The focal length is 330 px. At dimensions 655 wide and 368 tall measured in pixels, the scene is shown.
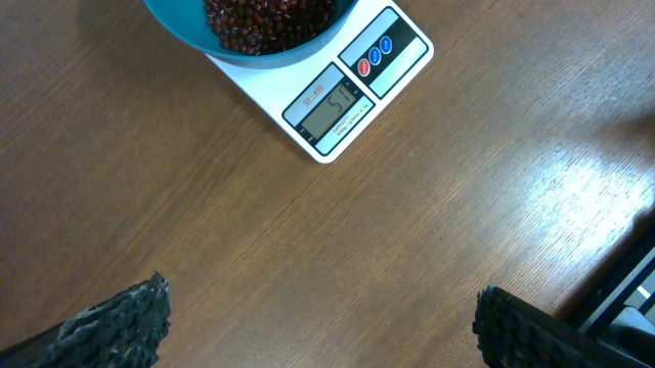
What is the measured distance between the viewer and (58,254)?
1.028ft

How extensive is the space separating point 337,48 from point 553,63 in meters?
0.213

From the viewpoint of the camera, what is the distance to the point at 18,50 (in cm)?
32.3

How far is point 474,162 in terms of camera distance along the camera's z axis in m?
0.317

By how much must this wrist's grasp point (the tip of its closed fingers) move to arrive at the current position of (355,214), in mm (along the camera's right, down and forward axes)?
(27, -6, 220)

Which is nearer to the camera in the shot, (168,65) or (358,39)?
(358,39)

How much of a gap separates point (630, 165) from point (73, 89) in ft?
1.792

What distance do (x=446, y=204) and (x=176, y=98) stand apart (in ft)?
0.915

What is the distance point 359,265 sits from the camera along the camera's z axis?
0.313 metres

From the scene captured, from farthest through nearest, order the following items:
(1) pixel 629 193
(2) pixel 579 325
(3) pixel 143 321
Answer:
(1) pixel 629 193 > (2) pixel 579 325 > (3) pixel 143 321

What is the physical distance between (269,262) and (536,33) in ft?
1.121

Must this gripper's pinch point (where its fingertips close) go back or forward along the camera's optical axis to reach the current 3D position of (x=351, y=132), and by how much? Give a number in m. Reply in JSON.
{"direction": "forward", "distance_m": 0.208}

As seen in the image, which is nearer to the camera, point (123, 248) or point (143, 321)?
point (143, 321)

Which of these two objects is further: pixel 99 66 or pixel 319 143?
pixel 99 66

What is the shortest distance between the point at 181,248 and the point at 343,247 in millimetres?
153

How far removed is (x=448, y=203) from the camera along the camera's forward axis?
1.035 ft

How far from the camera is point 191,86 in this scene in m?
0.321

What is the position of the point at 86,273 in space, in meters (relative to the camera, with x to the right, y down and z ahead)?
(-0.229, 0.084, 0.312)

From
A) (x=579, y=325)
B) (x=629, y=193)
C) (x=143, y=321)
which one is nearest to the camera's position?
(x=143, y=321)

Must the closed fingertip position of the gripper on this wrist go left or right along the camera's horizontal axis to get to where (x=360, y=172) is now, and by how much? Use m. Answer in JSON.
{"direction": "right", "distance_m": 0.032}

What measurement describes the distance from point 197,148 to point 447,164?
0.788 feet

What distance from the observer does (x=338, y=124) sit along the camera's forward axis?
0.302m

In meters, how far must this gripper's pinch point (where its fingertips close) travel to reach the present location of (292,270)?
0.225

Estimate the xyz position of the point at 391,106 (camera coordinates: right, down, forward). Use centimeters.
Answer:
(6.1, -7.5, 31.9)

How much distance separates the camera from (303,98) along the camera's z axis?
11.75 inches

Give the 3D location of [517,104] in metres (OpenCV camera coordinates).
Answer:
(0.183, -0.078, 0.320)

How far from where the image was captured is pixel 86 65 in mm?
322
